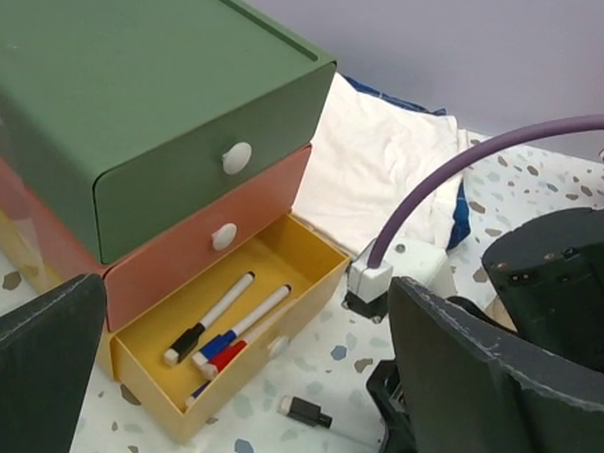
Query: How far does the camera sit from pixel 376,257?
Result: 11.4 inches
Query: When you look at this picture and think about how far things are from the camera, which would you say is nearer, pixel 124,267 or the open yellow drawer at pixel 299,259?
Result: pixel 124,267
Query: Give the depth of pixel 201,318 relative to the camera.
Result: 16.8 inches
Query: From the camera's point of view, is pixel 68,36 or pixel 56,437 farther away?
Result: pixel 68,36
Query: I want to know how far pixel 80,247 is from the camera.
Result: 11.1 inches
